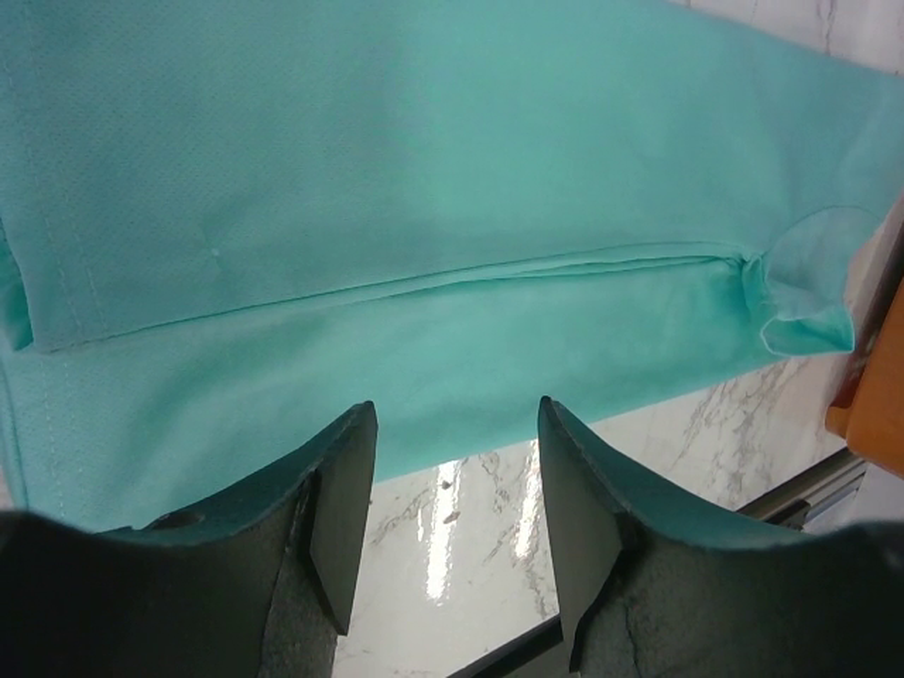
1. Would you say the shirt at [424, 170] is less than 17 centimeters from the gripper's fingertips? (yes/no)
yes
